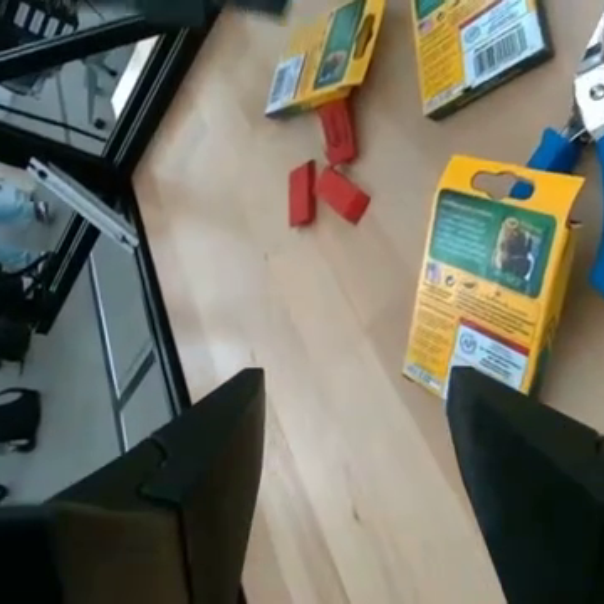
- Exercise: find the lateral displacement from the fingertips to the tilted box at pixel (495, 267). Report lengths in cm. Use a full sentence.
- The left-right offset of the tilted box at pixel (495, 267) with respect to the end effector is 6.9 cm to the right.
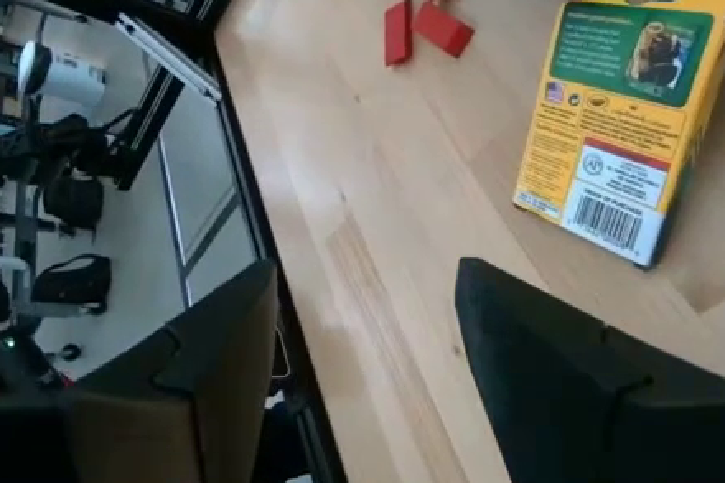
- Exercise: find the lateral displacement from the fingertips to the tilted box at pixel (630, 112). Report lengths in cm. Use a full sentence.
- The left-right offset of the tilted box at pixel (630, 112) with respect to the end effector is 11.5 cm to the right.
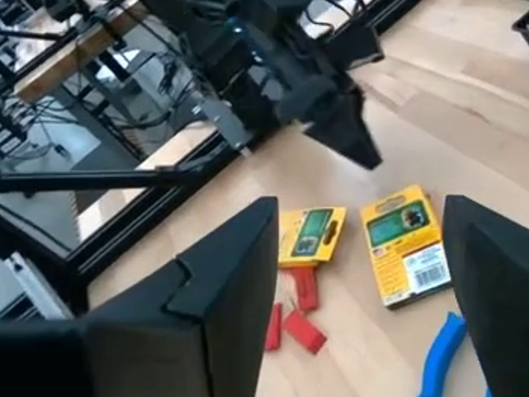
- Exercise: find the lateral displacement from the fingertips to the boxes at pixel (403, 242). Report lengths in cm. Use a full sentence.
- The left-right offset of the boxes at pixel (403, 242) with respect to the end effector is 6.9 cm to the right.
